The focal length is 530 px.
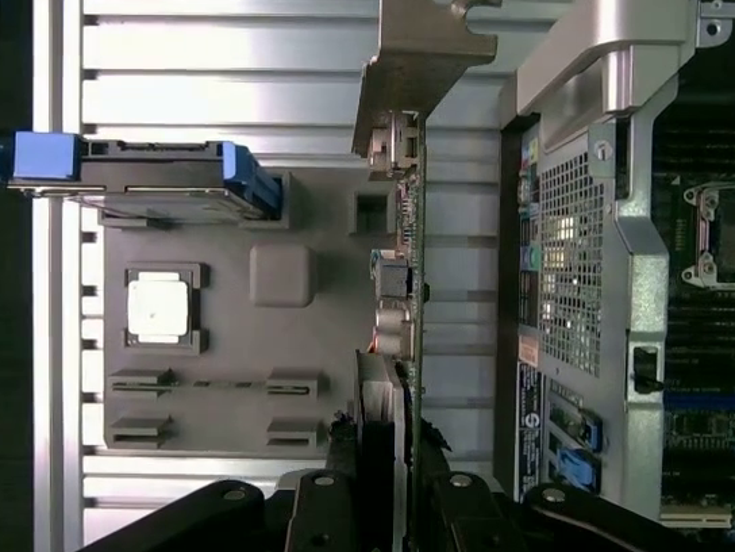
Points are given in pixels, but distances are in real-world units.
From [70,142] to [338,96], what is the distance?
20.7 centimetres

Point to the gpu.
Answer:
(403, 299)

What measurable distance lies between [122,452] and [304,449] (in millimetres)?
144

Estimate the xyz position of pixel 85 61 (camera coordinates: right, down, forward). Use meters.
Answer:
(-0.209, -0.159, 0.388)

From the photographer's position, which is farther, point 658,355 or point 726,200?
point 726,200

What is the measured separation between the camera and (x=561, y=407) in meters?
0.347

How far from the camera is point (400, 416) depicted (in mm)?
128

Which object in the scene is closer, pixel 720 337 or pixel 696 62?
pixel 696 62

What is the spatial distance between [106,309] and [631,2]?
14.49 inches

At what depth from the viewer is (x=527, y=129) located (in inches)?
14.25

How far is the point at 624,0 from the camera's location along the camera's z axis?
0.734ft

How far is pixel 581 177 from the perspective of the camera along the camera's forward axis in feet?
0.905

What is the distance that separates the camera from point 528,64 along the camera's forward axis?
12.48 inches

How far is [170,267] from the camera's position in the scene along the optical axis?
37.3 cm

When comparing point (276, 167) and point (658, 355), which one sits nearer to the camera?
point (658, 355)

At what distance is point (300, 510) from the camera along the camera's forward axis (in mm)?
93

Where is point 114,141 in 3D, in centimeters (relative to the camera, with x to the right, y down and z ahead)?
(-11.3, -6.0, 23.4)

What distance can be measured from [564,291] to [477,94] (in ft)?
0.560
